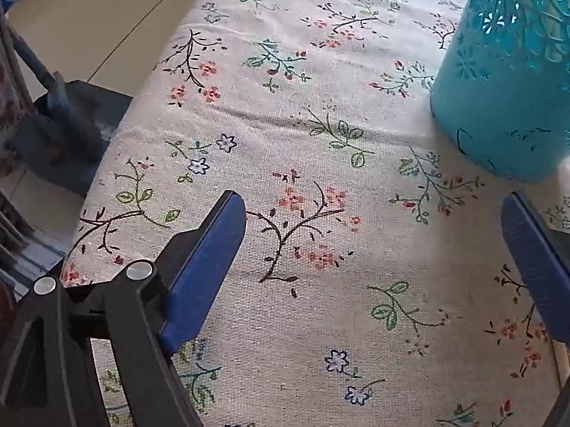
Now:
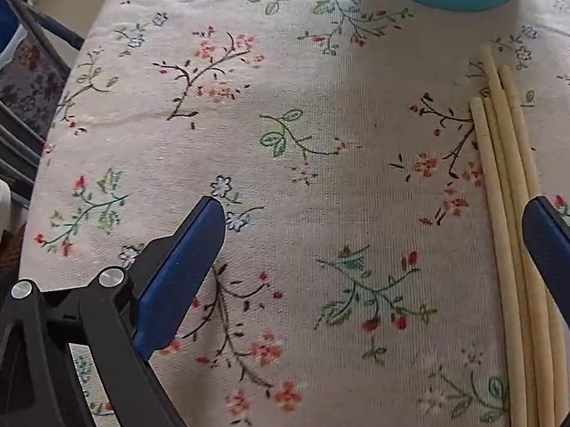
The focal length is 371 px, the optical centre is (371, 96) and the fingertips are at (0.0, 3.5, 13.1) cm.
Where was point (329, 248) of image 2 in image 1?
[446, 408]
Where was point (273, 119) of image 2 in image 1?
[381, 291]
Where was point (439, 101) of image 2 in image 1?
[514, 271]
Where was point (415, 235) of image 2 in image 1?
[507, 387]
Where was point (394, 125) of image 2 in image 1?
[484, 295]
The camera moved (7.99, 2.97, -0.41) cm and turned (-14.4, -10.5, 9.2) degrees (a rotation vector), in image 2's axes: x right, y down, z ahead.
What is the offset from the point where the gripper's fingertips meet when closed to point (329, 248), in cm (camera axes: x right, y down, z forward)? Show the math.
Match in image 1: (446, 408)
Lens distortion: too large to triangulate
Estimated depth ≈ 12.2 cm
Right of the camera ≈ -1.5 cm
Down from the camera ≈ 5.3 cm
From the fingertips = (right, down, depth) − fingertips = (-1.5, 5.3, 12.2) − (0.0, 3.5, 13.1) = (-1.5, 1.8, -0.9) cm
Between the fingers? maybe
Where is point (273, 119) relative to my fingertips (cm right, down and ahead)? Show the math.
Match in image 1: (381, 291)
Lens distortion: significant, but it mostly cancels in the depth
With the camera's turn undone = (381, 291) rotated by (14.4, 10.5, -9.2) degrees = (468, 179)
Parallax in x = 468 − 273 = 195 px
Pixels from centre = 468 − 371 = 97 px
Depth = (focal length × move right − pixels from centre × move ahead) ÷ parallax = (371 × 7.99 − 97 × (-0.41)) ÷ 195 = (2964.29 − (-39.77)) ÷ 195 = 3004.06 ÷ 195 = 15.4 cm
Right of the camera = (x − centre x) × depth ÷ focal length = (273 − 371) × 15.4 ÷ 371 = -4.1 cm
Down from the camera = (y − centre y) × depth ÷ focal length = (119 − 96) × 15.4 ÷ 371 = 1.0 cm
From the fingertips = (right, down, depth) − fingertips = (-4.1, 1.0, 15.4) − (0.0, 3.5, 13.1) = (-4.1, -2.5, 2.3) cm
Between the fingers? no
